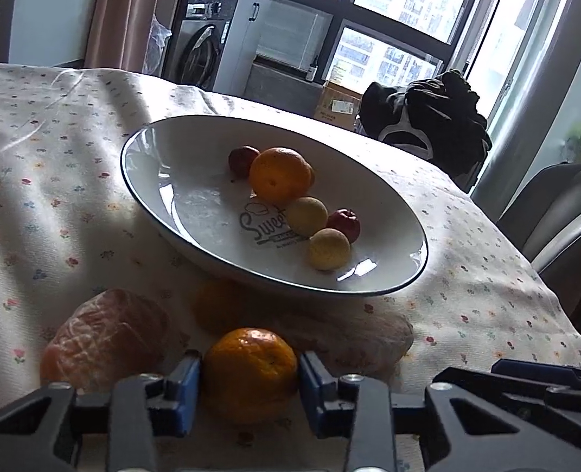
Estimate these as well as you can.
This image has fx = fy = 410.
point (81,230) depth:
8.1 inches
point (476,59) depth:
75.6 inches
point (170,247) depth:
8.7 inches
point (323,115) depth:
95.9 inches
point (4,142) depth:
9.7 inches
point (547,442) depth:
2.4 inches
